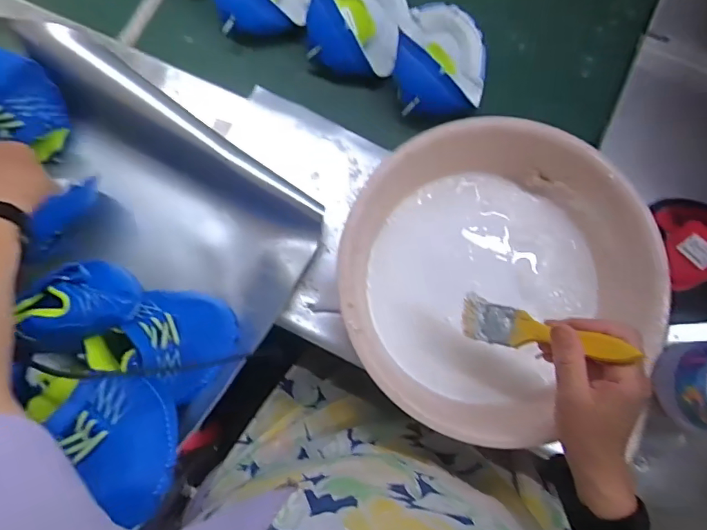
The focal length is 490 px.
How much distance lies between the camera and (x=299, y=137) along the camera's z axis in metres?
0.62

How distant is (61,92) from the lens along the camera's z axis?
571 millimetres

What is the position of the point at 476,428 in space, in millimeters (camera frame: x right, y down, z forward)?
(113, 151, 455)

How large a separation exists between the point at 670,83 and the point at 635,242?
21.4 cm

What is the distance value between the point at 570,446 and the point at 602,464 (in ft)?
0.08

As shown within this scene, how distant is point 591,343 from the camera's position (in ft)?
1.30

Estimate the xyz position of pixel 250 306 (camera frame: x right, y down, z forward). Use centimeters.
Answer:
(-11.6, 4.7, 56.1)

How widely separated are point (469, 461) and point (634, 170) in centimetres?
43.3

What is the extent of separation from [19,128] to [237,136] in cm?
23.9

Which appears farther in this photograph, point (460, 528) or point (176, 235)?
point (176, 235)

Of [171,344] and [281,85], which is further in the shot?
[281,85]

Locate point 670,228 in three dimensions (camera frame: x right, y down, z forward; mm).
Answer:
(366, -42, 573)

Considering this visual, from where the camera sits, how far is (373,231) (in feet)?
1.74

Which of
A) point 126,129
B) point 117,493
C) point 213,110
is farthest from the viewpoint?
point 213,110

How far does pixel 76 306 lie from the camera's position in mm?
450

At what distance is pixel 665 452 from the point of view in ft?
1.78

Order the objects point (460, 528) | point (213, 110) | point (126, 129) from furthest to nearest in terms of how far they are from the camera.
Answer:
1. point (213, 110)
2. point (126, 129)
3. point (460, 528)

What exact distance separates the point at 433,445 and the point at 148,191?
0.44 meters

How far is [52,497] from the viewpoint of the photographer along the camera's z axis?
0.24m

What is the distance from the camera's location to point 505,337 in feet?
1.48

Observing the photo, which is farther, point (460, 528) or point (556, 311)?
point (556, 311)

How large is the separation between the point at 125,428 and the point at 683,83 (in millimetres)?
645

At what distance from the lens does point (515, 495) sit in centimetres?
53.5
